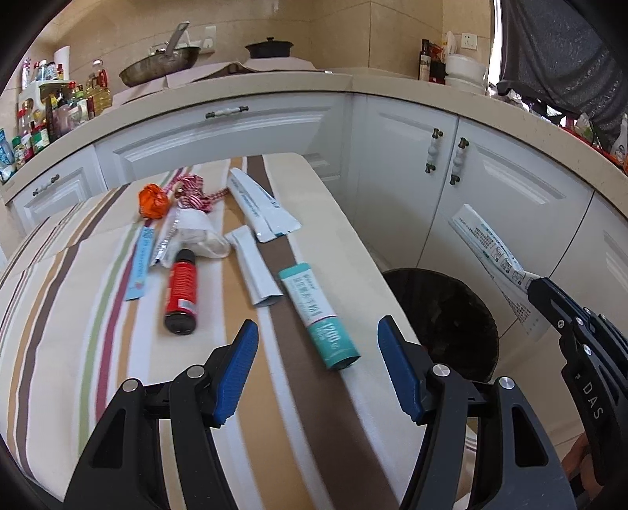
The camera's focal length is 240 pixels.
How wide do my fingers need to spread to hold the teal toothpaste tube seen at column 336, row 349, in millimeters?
20mm
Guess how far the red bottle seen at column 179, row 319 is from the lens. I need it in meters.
0.130m
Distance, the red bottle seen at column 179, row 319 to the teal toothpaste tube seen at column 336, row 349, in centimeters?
9.7cm
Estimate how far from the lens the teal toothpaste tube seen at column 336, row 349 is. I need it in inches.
4.9in
